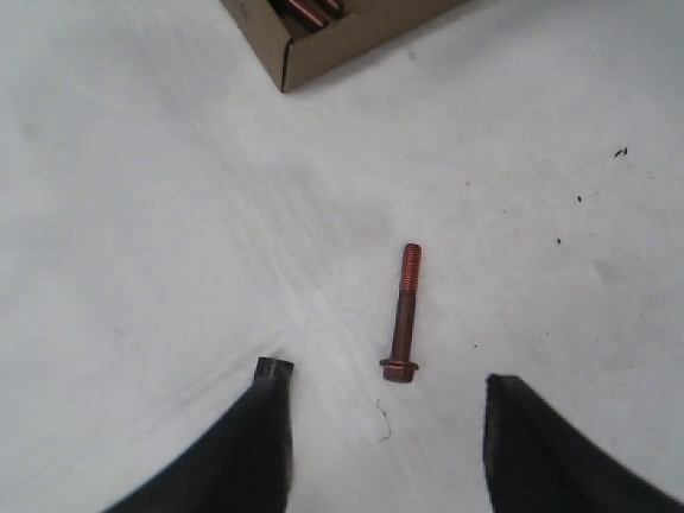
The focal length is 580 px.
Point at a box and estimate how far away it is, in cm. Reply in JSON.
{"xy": [297, 56], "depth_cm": 29.2}
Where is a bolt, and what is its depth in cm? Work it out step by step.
Location: (399, 368)
Edges: (399, 381), (401, 267)
Size in pixels = √((401 − 399)² + (381 − 267)²) = 114 px
True size ≈ 6.2 cm
Distance from the camera = focal length × true size / size in pixels = 580 × 6.2 / 114 = 31.5 cm
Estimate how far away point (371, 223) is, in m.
0.323
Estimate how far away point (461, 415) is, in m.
0.313
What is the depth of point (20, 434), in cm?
26.8
